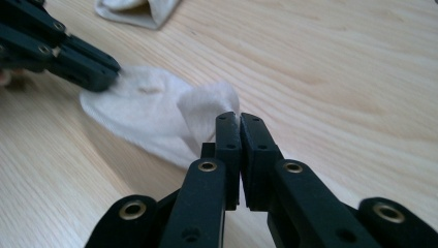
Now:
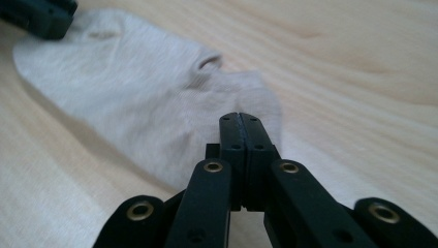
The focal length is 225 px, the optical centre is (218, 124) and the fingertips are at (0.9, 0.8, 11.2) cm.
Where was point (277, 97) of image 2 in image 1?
[290, 133]
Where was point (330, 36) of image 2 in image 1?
[331, 83]
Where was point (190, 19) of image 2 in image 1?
[215, 69]
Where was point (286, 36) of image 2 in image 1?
[295, 83]
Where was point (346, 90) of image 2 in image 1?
[348, 127]
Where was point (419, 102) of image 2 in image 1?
[411, 137]
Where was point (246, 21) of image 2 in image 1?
[261, 71]
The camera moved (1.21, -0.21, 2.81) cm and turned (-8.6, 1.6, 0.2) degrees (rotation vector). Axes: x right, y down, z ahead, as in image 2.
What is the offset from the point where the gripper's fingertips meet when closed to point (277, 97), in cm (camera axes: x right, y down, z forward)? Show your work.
In image 1: (290, 133)
Lens distortion: small
Corrected for the turn = (290, 133) rotated by (8.6, -1.6, -0.2) degrees = (283, 99)
Disparity in x = 283 - 277 = 6 px, too small to triangulate
Estimated depth ~ 13.0 cm
Right of the camera = (x - centre x) * depth / focal length = (277 - 218) * 13.0 / 225 = 3.4 cm
Down from the camera = (y - centre y) * depth / focal length = (97 - 124) * 13.0 / 225 = -1.6 cm
From the fingertips = (right, down, depth) - fingertips = (3.4, -1.6, 13.0) - (0.9, 0.8, 11.2) = (2.5, -2.4, 1.8) cm
Would closing now pinch that exact spot? no
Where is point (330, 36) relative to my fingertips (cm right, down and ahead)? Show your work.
In image 1: (331, 83)
Lens distortion: small
Corrected for the turn = (331, 83) rotated by (8.6, -1.6, -0.2) degrees = (327, 47)
Disparity in y = 47 - 36 = 11 px
Pixels from centre = 47 - 124 = -77 px
Depth = (focal length * move down - pixels from centre * move ahead) / disparity = (225 * (-0.21) - (-77) * 2.81) / 11 = (-47.25 - (-216.37)) / 11 = 169.12 / 11 = 15.4 cm
Right of the camera = (x - centre x) * depth / focal length = (330 - 218) * 15.4 / 225 = 7.7 cm
Down from the camera = (y - centre y) * depth / focal length = (36 - 124) * 15.4 / 225 = -6.0 cm
From the fingertips = (right, down, depth) - fingertips = (7.7, -6.0, 15.4) - (0.9, 0.8, 11.2) = (6.8, -6.8, 4.2) cm
Would closing now pinch that exact spot? no
